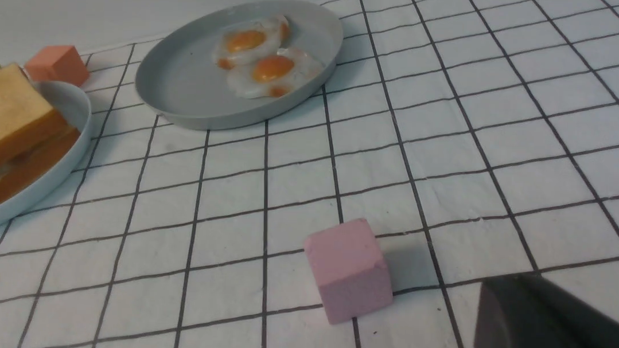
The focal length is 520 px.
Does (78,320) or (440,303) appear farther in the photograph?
(78,320)

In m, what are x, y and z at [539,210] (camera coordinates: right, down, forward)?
(0.129, 0.020, 0.294)

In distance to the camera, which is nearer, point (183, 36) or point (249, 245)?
point (249, 245)

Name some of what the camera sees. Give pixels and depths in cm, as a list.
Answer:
- pink cube [351, 270]: 24.4 cm

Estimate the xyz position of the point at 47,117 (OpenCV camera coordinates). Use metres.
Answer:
(-0.196, -0.043, 0.394)

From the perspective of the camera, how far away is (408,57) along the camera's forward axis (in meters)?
0.436

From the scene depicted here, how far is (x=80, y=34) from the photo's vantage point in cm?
57.1

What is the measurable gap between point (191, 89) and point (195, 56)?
0.181ft

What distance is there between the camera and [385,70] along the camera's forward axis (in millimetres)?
428

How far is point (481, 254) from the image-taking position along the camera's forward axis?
0.279 meters

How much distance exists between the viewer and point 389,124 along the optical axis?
14.80 inches

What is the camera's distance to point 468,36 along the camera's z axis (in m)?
0.438

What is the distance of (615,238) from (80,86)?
0.470 meters

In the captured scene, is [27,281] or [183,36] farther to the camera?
[183,36]

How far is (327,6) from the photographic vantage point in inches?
21.04

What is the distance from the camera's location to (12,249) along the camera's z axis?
0.359m

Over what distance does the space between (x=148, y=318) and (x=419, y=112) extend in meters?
0.229

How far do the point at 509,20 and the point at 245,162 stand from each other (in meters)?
0.256
